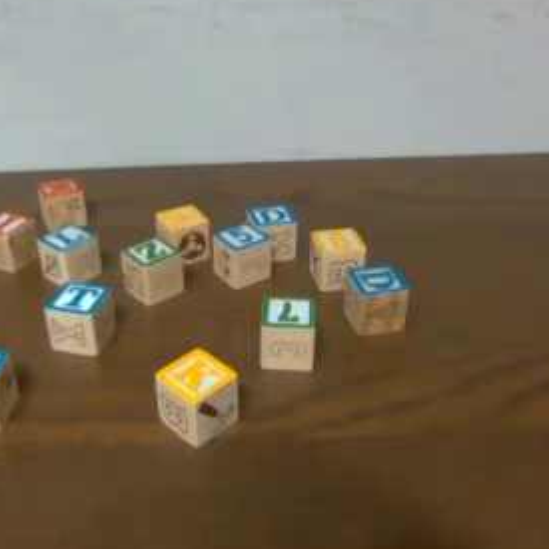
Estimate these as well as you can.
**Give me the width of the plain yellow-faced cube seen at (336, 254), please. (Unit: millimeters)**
36 millimeters.

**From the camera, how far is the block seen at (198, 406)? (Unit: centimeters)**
30 centimeters.

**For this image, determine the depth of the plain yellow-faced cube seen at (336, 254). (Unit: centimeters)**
42 centimeters.

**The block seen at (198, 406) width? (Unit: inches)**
2 inches.

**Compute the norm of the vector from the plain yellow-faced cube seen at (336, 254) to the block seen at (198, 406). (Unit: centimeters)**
16 centimeters.

